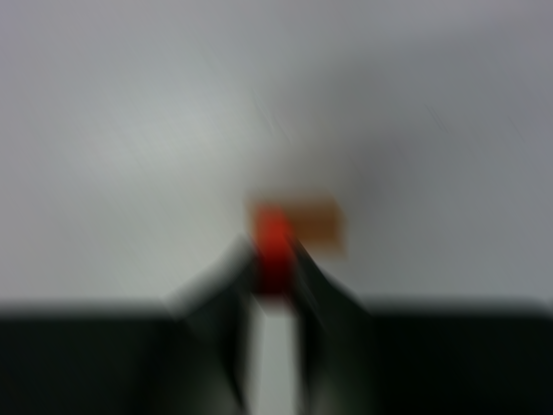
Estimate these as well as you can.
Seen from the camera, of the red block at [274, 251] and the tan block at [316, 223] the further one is the tan block.
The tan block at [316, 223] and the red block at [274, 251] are fifty-six millimetres apart.
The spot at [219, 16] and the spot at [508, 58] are one hundred fifty-eight millimetres apart.
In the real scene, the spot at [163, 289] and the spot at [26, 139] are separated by one hundred nineteen millimetres, point to point.
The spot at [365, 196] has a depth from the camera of two hundred three millimetres.
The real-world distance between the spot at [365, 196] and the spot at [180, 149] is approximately one hundred twelve millimetres.
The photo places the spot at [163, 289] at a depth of two hundred eighteen millimetres.
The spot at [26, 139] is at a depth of one hundred ninety-five millimetres.
